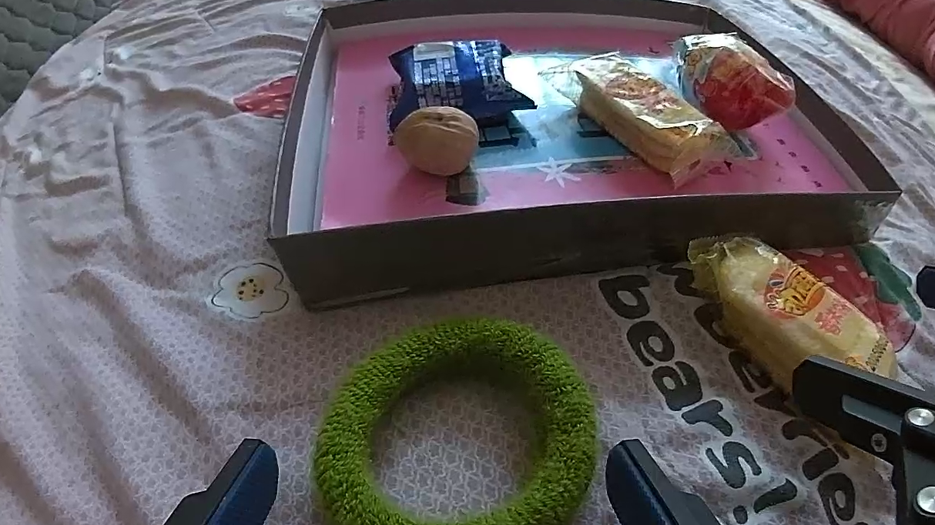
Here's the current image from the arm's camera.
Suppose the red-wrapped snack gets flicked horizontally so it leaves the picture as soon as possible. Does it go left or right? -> right
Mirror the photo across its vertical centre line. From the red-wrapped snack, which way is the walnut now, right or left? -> right
